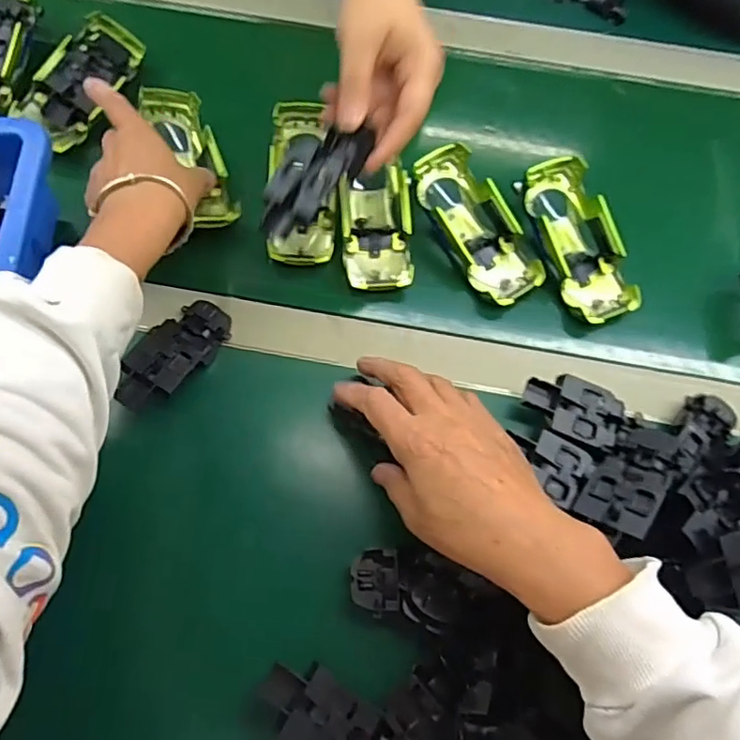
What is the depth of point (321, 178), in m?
0.383
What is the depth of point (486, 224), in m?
0.463
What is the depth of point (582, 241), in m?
0.459
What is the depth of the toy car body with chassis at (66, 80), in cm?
50.9
